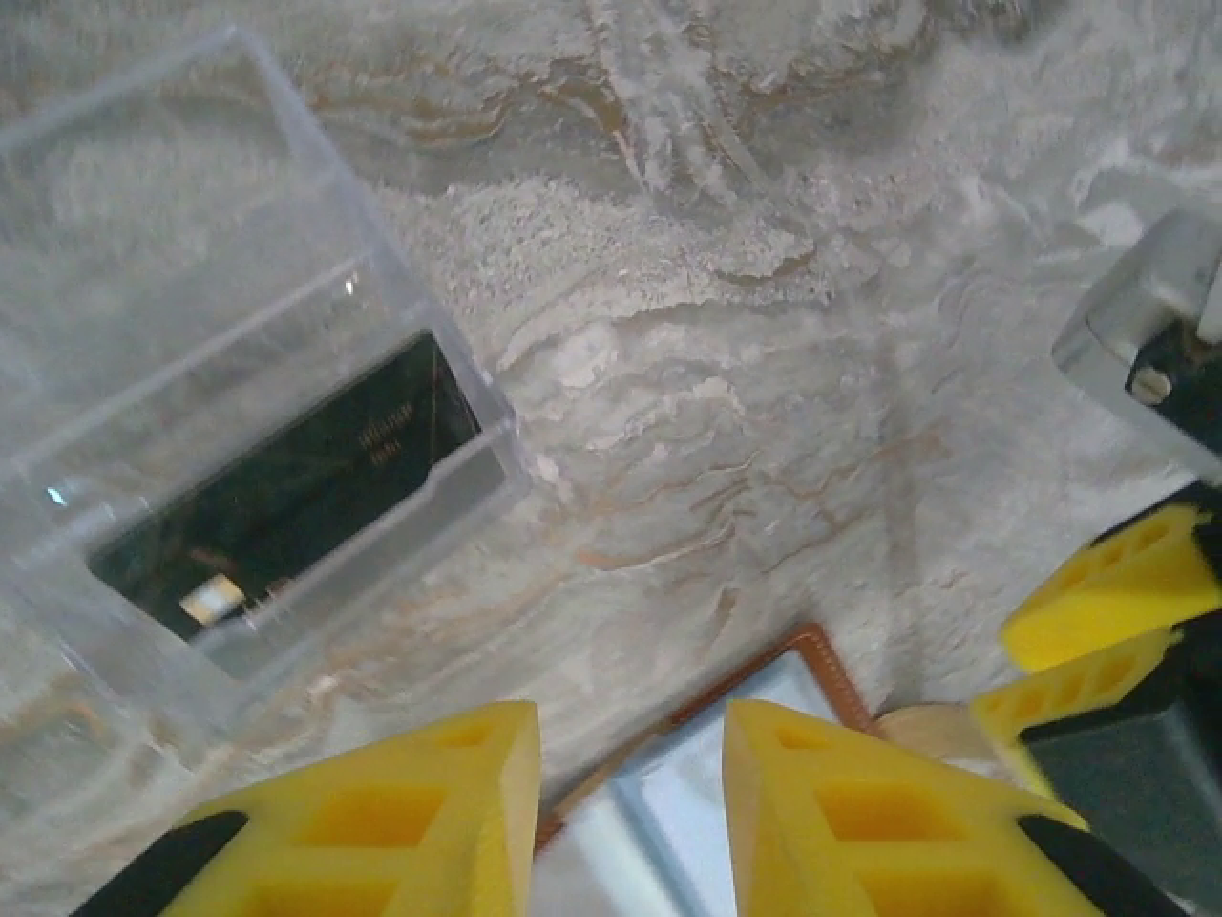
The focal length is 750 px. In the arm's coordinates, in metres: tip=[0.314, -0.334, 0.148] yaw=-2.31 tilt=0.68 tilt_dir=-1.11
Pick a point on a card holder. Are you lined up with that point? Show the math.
Card holder: at (287, 488)
Spot straight below the gripper: (505, 657)
Error right in the picture ≈ -0.055 m
Error up in the picture ≈ 0.041 m
Picture right, in the arm's axes = (cos(yaw), sin(yaw)) = (cos(-2.31), sin(-2.31)) = (-0.674, -0.739)
Picture up, in the arm's axes = (-sin(yaw), cos(yaw)) = (0.739, -0.674)
Move = error right * picture right + error up * picture up = -0.055 * (-0.674, -0.739) + 0.041 * (0.739, -0.674) = (0.067, 0.013) m
Goal = tip + move = (0.314, -0.334) + (0.067, 0.013) = (0.381, -0.321) m
Distance to move = sqrt(0.067^2 + 0.013^2) = 0.068 m
Lined up (within 0.02 m)? 0.068 >= 0.02, so no
